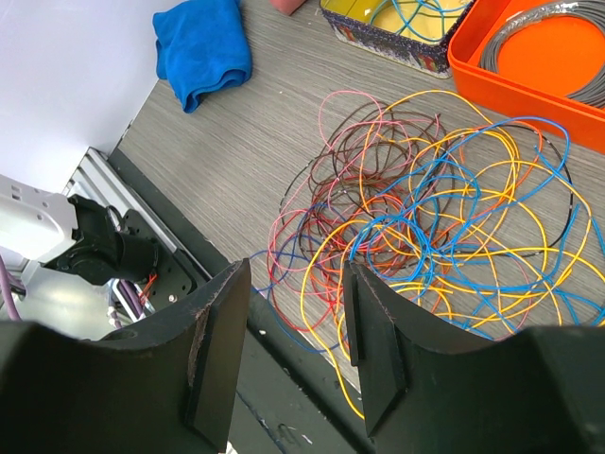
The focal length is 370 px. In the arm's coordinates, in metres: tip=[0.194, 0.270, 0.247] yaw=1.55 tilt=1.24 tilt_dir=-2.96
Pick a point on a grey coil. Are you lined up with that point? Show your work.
Grey coil: at (589, 14)
Going straight down, the gripper lands at: (424, 312)
Error right in the picture ≈ 0.168 m
Error up in the picture ≈ 0.249 m
Picture right, in the arm's axes = (cos(yaw), sin(yaw)) = (cos(1.55), sin(1.55)) = (0.021, 1.000)
Picture up, in the arm's axes = (-sin(yaw), cos(yaw)) = (-1.000, 0.021)
Move = error right · picture right + error up · picture up = 0.168 · (0.021, 1.000) + 0.249 · (-1.000, 0.021) = (-0.245, 0.173) m
Target = tip + move = (0.194, 0.270) + (-0.245, 0.173) = (-0.051, 0.443) m
Distance to move = √((-0.245)² + 0.173²) = 0.300 m
Lined up (within 0.02 m)? 0.300 ≥ 0.02, so no
